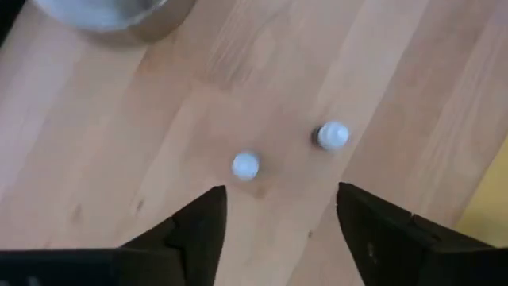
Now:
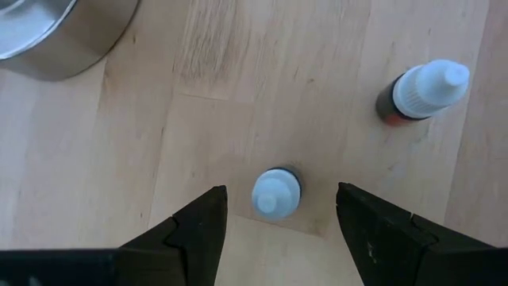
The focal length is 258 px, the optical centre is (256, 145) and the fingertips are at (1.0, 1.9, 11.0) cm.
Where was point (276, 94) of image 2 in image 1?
[259, 108]
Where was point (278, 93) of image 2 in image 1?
[260, 108]
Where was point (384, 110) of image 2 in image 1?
[314, 139]
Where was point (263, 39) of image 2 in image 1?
[260, 73]
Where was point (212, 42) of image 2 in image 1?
[228, 63]
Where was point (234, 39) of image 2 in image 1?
[242, 66]
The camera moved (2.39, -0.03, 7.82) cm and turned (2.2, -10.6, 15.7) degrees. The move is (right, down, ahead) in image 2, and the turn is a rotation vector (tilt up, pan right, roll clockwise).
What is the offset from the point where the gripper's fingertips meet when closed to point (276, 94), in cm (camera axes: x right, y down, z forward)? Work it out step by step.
Same point in image 1: (259, 108)
Lens distortion: small
Without the rotation = (259, 108) rotated by (-2.2, 10.6, -15.7) degrees = (298, 111)
Parallax in x = 298 - 276 = 22 px
Pixels from centre = 298 - 256 = 42 px
Depth = (focal length * move right - pixels from centre * move ahead) / parallax = (258 * 2.39 - 42 * 7.82) / 22 = (616.62 - 328.44) / 22 = 288.18 / 22 = 13.1 cm
Right of the camera = (x - centre x) * depth / focal length = (276 - 256) * 13.1 / 258 = 1.0 cm
Down from the camera = (y - centre y) * depth / focal length = (94 - 145) * 13.1 / 258 = -2.6 cm
Offset = (right, down, depth) - fingertips = (1.0, -2.6, 13.1) - (1.0, 1.9, 11.0) = (0.0, -4.5, 2.1) cm
Between the fingers? no
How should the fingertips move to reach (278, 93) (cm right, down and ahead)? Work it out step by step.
Same point in image 1: (260, 108)
Lens distortion: small
Without the rotation = (260, 108) rotated by (-2.2, 10.6, -15.7) degrees = (299, 111)
Parallax in x = 299 - 278 = 21 px
Pixels from centre = 299 - 256 = 43 px
Depth = (focal length * move right - pixels from centre * move ahead) / parallax = (258 * 2.39 - 43 * 7.82) / 21 = (616.62 - 336.26) / 21 = 280.36 / 21 = 13.4 cm
Right of the camera = (x - centre x) * depth / focal length = (278 - 256) * 13.4 / 258 = 1.1 cm
Down from the camera = (y - centre y) * depth / focal length = (93 - 145) * 13.4 / 258 = -2.7 cm
Offset = (right, down, depth) - fingertips = (1.1, -2.7, 13.4) - (1.0, 1.9, 11.0) = (0.1, -4.6, 2.4) cm
Between the fingers? no
